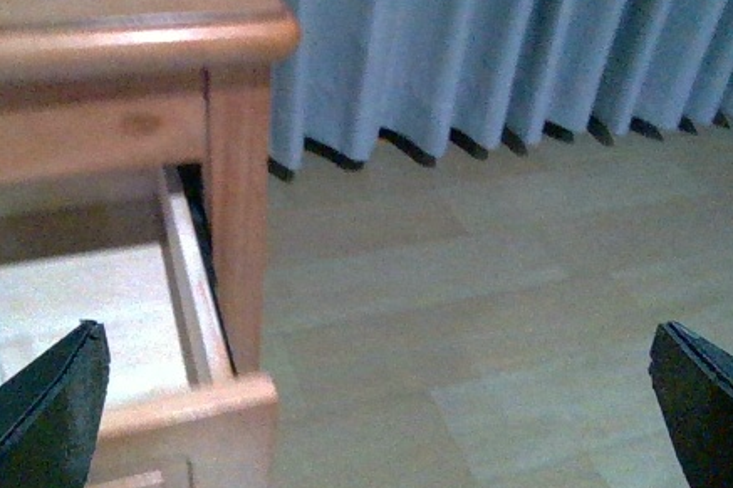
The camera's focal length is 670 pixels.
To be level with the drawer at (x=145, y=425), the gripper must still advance 113 mm.
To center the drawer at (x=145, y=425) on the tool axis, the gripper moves 80 mm to the left and 147 mm down.
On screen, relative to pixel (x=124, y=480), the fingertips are higher.
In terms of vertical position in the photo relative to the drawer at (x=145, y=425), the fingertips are further up.
